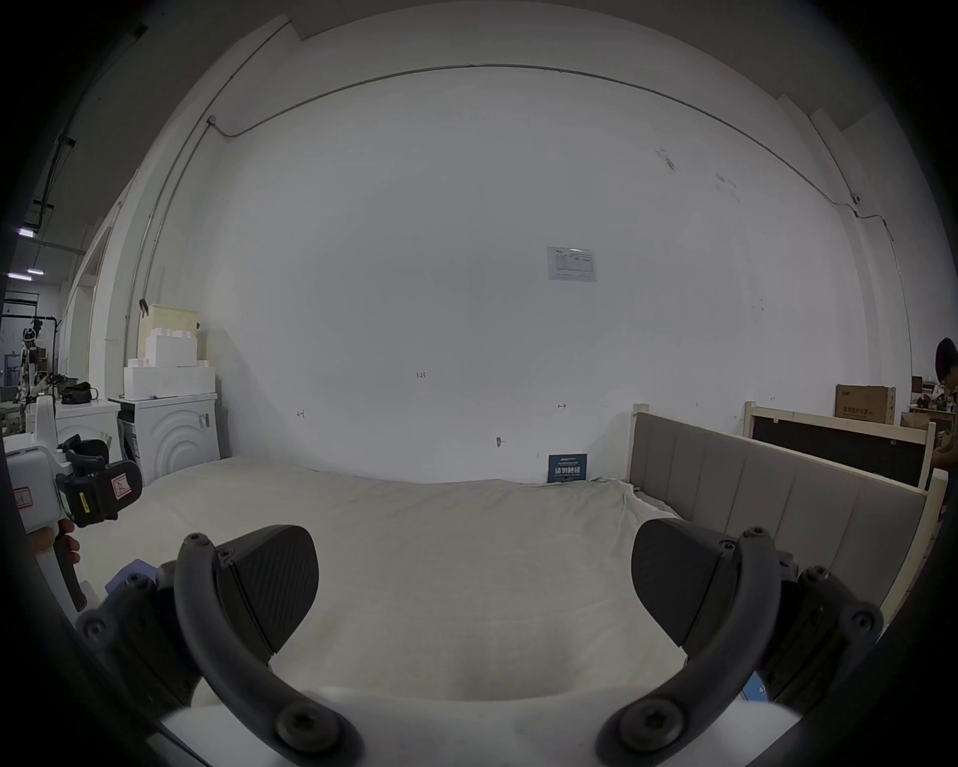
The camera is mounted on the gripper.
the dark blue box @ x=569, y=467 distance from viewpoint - 119.7 cm
